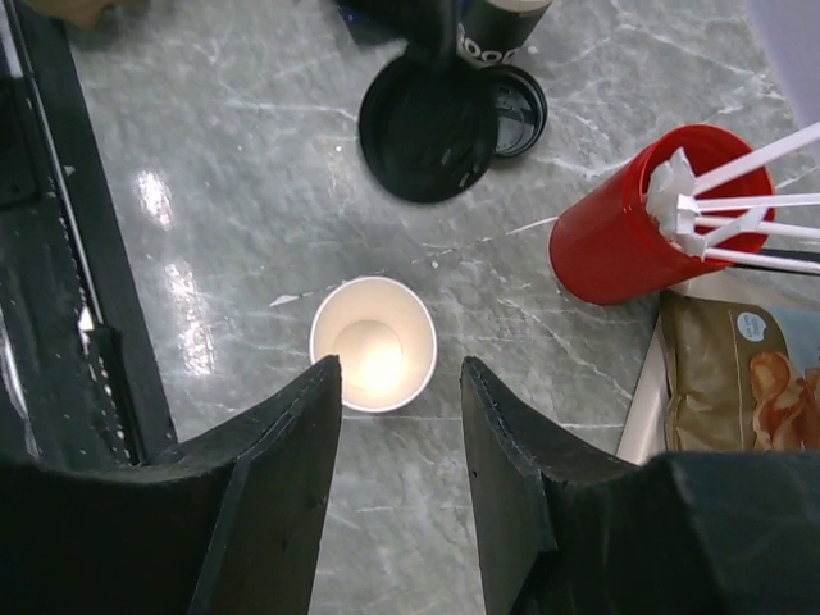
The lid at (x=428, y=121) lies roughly 20.9 cm from the fingertips.
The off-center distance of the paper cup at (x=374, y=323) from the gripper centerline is 3.6 cm to the left.
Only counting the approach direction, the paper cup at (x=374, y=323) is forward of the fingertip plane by 19.2 cm.
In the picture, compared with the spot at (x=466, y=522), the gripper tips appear higher.
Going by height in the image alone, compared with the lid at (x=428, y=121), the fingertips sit lower.
